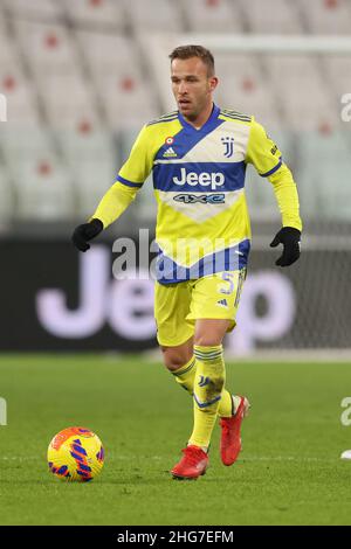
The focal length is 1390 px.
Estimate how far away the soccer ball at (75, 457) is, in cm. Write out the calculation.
Endpoints: (46, 454), (104, 454)
True size ~ 24.6 cm
Size in pixels = 104 - 46 = 58 px
Distance = focal length * true size / size in pixels = 1390 * 24.6 / 58 = 589.6 cm
